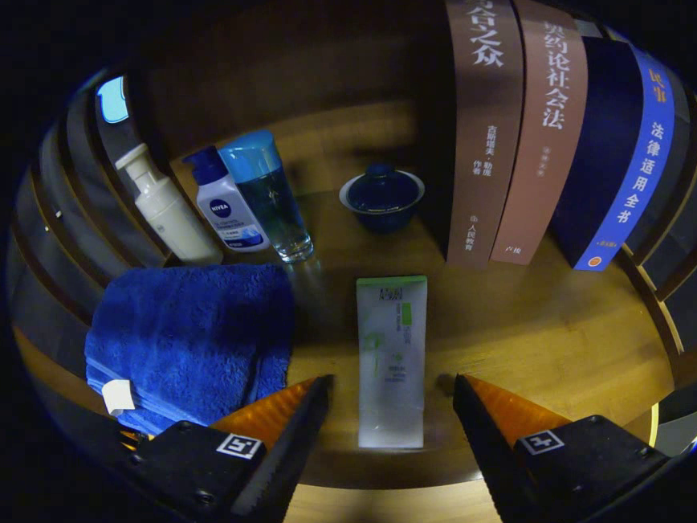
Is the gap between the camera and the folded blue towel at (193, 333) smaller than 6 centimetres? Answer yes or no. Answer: No.
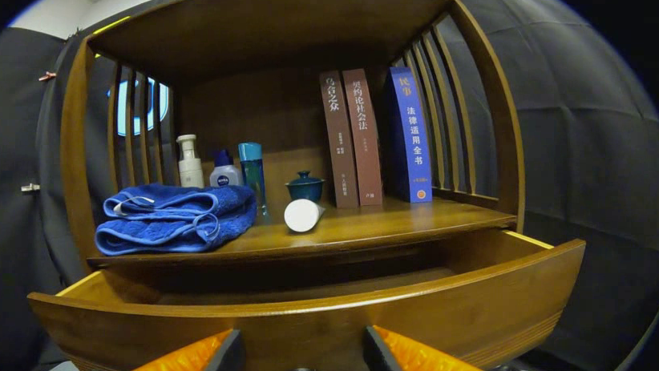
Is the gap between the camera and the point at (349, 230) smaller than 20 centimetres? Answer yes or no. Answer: No.
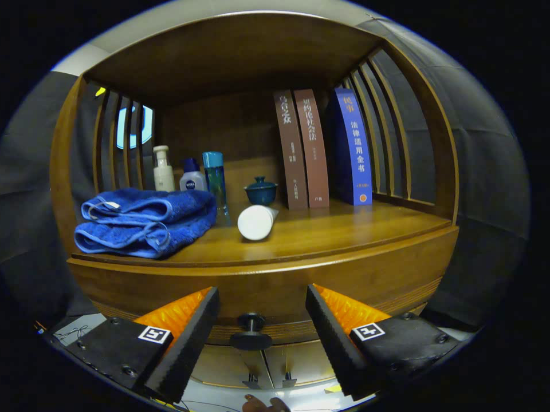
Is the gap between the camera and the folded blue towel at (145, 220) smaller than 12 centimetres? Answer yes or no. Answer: No.
